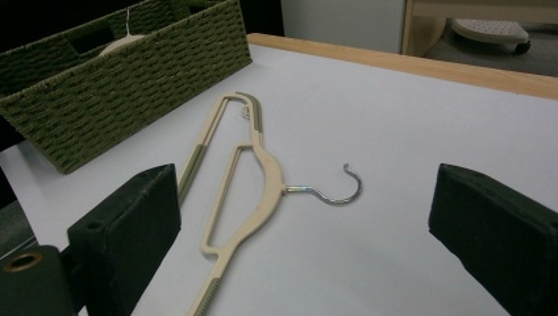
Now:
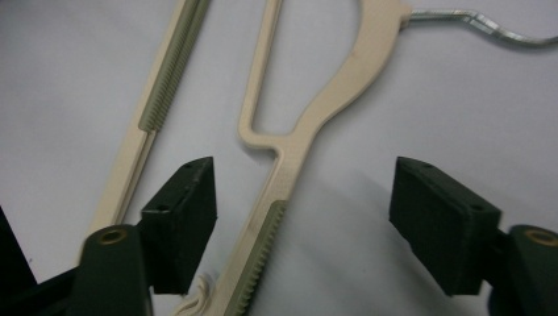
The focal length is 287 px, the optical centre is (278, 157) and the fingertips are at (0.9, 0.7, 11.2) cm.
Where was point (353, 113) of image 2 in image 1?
[256, 237]
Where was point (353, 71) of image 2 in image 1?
[257, 216]
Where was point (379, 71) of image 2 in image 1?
[269, 215]
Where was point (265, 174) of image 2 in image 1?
[211, 267]
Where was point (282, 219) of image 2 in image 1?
[216, 288]
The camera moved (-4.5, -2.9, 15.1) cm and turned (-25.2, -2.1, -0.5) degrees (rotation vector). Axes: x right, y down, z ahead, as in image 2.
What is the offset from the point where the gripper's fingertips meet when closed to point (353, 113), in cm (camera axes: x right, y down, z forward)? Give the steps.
In image 1: (256, 237)
Lens distortion: small
Corrected for the turn = (256, 237) rotated by (25.2, 2.1, 0.5) degrees = (267, 108)
Disparity in x = 267 - 353 = -86 px
Pixels from centre = 267 - 278 = -11 px
Depth = (focal length × move right - pixels from centre × move ahead) / disparity = (287 × (-4.5) - (-11) × 15.1) / (-86) = (-1291.5 - (-166.1)) / (-86) = -1125.4 / (-86) = 13.1 cm
Right of the camera = (x - centre x) × depth / focal length = (353 - 278) × 13.1 / 287 = 3.4 cm
Down from the camera = (y - centre y) × depth / focal length = (113 - 157) × 13.1 / 287 = -2.0 cm
From the fingertips = (right, down, depth) - fingertips = (3.4, -2.0, 13.1) - (0.9, 0.7, 11.2) = (2.5, -2.7, 1.9) cm
Between the fingers? no
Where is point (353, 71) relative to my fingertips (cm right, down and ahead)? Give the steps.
In image 1: (257, 216)
Lens distortion: small
Corrected for the turn = (257, 216) rotated by (25.2, 2.1, 0.5) degrees = (268, 88)
Disparity in x = 268 - 353 = -85 px
Pixels from centre = 268 - 278 = -10 px
Depth = (focal length × move right - pixels from centre × move ahead) / disparity = (287 × (-4.5) - (-10) × 15.1) / (-85) = (-1291.5 - (-151)) / (-85) = -1140.5 / (-85) = 13.4 cm
Right of the camera = (x - centre x) × depth / focal length = (353 - 278) × 13.4 / 287 = 3.5 cm
Down from the camera = (y - centre y) × depth / focal length = (71 - 157) × 13.4 / 287 = -4.0 cm
From the fingertips = (right, down, depth) - fingertips = (3.5, -4.0, 13.4) - (0.9, 0.7, 11.2) = (2.6, -4.7, 2.2) cm
Between the fingers? no
